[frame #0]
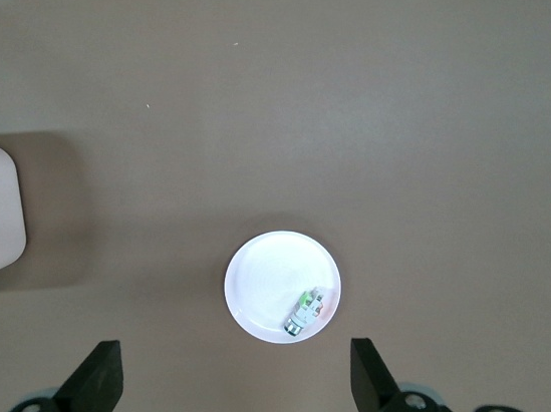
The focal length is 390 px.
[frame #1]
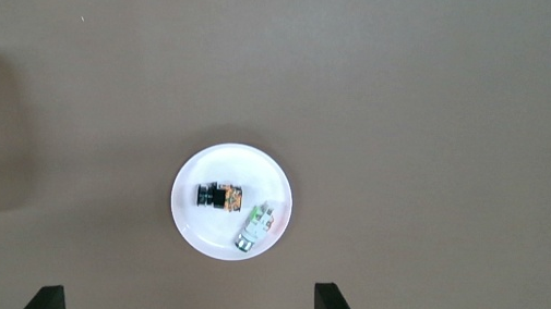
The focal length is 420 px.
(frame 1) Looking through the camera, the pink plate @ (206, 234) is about sixty-seven centimetres away.
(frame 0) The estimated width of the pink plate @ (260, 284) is nineteen centimetres.
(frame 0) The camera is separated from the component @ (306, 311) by sixty-one centimetres.
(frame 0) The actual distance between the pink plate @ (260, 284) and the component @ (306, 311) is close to eight centimetres.
